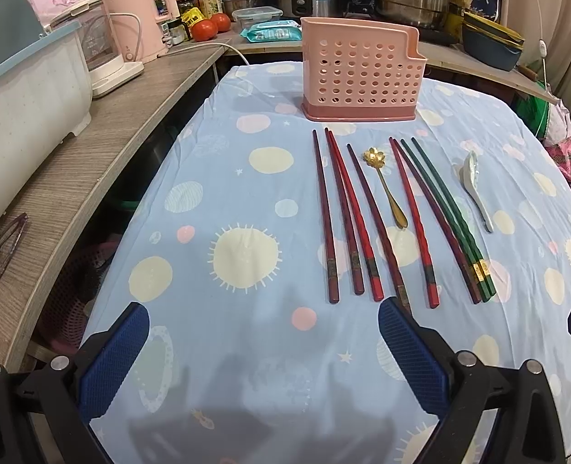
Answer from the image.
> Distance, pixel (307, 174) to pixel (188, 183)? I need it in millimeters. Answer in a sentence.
The segment joining pixel (307, 174) and pixel (188, 183) has a length of 138 mm.
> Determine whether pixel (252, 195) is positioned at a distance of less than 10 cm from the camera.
no
